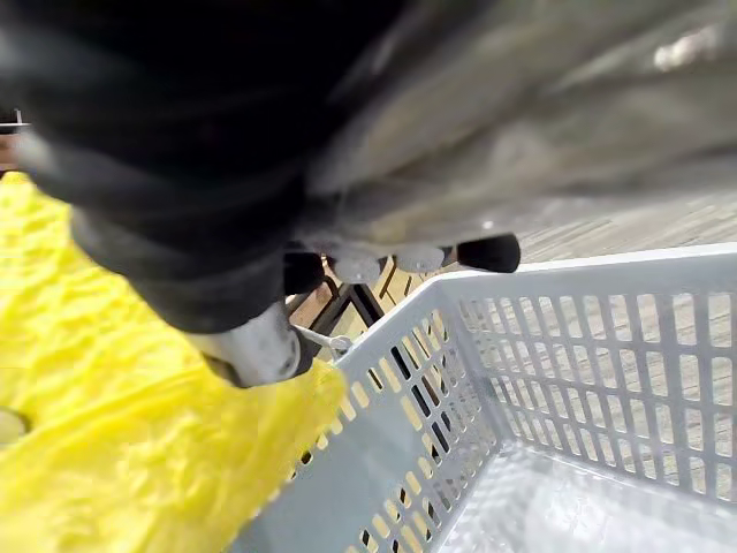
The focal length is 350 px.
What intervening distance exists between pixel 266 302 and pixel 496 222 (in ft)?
0.166

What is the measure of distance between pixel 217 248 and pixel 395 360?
0.230 m

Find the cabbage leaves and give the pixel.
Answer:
(104, 437)

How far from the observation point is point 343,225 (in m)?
0.071

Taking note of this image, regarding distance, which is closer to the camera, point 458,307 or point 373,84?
point 373,84

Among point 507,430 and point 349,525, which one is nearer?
point 349,525

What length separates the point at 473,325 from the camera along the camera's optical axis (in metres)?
0.299

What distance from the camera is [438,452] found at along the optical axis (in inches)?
11.64

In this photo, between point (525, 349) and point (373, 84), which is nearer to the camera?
point (373, 84)

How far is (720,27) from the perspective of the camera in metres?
0.037

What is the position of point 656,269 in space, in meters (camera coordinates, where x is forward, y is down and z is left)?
(0.188, -0.011, -0.161)

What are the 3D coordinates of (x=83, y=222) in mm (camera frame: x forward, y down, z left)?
(60, -11, 48)

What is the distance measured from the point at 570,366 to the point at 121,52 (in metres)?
0.304

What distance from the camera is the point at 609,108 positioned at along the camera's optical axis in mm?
45

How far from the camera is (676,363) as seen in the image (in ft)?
0.667

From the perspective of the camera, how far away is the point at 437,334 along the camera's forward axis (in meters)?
0.309

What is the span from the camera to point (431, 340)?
0.307 m

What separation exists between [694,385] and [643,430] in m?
0.053
